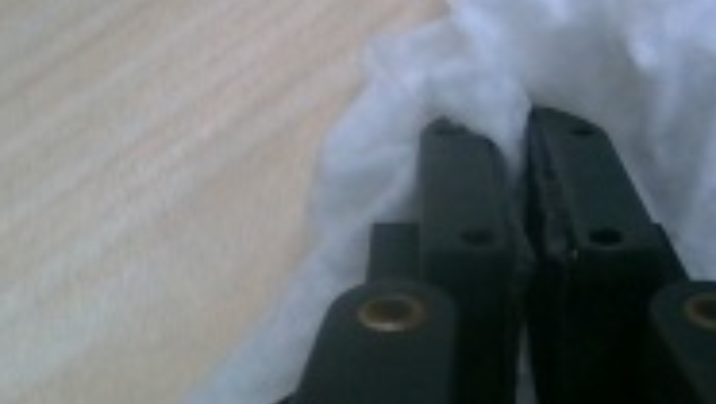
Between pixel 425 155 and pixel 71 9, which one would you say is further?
pixel 71 9

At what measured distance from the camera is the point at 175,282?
0.11 metres

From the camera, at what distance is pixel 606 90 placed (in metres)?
0.09

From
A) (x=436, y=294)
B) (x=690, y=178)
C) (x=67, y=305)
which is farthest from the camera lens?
(x=67, y=305)

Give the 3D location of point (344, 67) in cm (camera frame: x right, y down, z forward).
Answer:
(-0.2, -1.9, 11.8)

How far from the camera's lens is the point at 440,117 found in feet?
0.31

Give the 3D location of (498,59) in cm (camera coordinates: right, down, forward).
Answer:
(1.6, -1.6, 9.4)

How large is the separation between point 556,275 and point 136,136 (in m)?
0.06

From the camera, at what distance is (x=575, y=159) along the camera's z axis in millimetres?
82

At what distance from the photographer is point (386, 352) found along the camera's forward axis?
63 millimetres

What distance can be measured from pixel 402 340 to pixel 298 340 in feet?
0.11

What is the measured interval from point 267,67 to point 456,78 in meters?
0.03

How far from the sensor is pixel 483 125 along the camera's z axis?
0.09 metres

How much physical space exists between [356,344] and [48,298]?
0.06m

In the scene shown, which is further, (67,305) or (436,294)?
(67,305)

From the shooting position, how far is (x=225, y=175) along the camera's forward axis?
0.11 metres

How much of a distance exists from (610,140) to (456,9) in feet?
0.09

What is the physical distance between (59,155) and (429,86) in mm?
50

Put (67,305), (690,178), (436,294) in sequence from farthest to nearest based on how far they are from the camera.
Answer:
(67,305) → (690,178) → (436,294)

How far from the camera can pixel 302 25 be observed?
11.9cm

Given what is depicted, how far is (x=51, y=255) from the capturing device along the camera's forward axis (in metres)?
0.11

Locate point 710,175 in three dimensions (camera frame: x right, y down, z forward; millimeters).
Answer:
(38, -3, 87)

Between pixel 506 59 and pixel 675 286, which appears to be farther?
pixel 506 59
